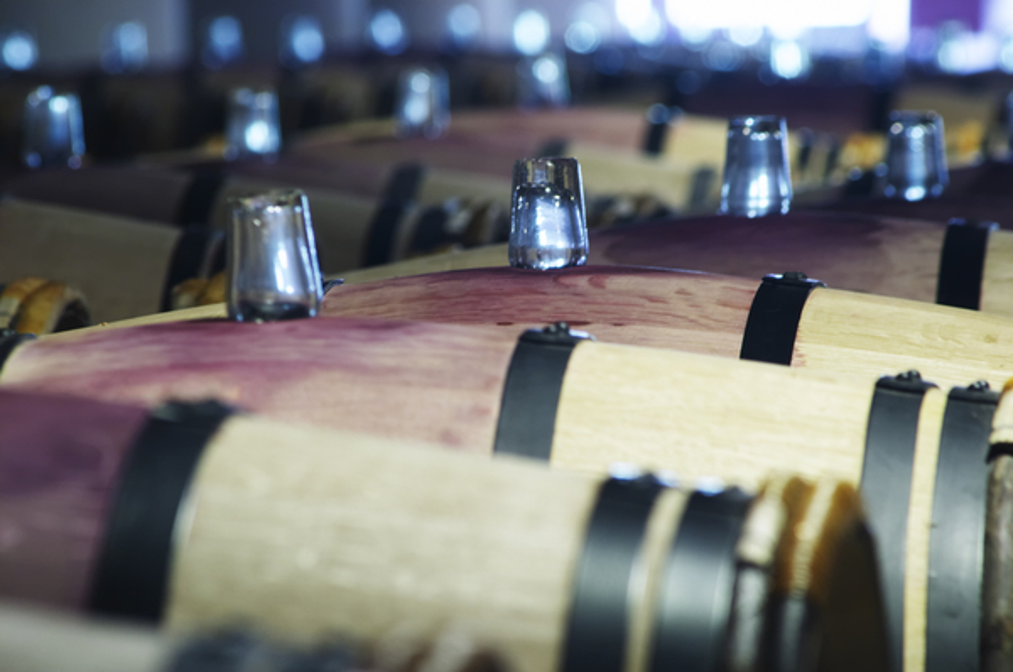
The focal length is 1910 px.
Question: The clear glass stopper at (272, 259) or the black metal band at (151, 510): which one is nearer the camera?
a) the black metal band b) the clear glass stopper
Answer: a)

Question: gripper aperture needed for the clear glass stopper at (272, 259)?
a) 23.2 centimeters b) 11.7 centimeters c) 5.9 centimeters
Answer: c)

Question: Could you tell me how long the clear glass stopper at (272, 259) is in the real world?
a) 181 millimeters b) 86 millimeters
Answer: b)

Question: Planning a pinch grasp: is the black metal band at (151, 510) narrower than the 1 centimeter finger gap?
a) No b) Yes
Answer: a)

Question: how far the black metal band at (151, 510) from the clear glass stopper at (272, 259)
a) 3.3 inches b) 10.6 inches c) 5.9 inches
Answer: b)

